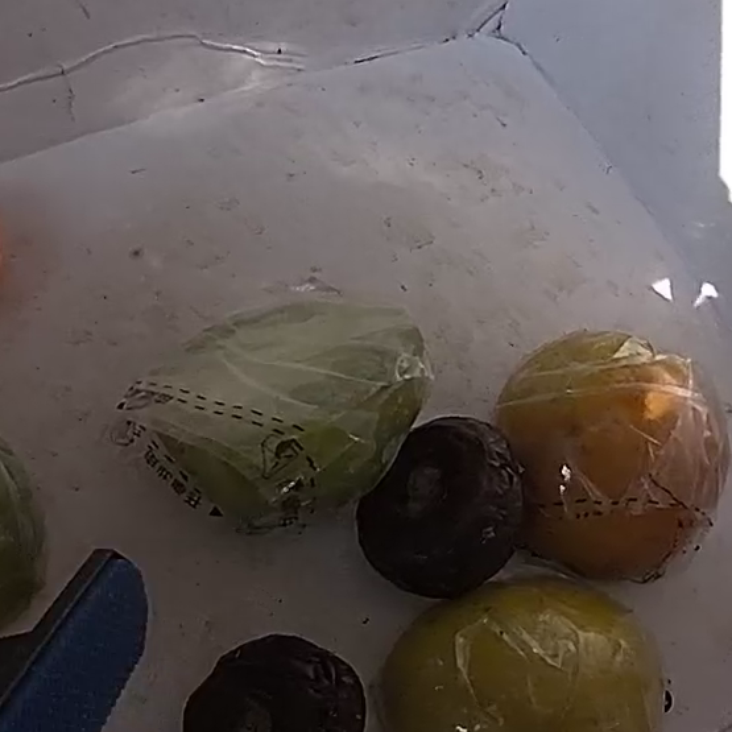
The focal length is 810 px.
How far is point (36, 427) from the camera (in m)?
0.190
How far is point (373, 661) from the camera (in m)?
0.177
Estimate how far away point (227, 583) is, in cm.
18.0
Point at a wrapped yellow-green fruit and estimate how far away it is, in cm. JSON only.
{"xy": [521, 703], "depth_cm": 15.1}
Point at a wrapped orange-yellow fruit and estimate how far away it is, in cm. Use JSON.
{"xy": [613, 453], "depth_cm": 18.2}
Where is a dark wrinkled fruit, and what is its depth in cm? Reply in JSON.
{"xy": [442, 505], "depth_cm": 17.1}
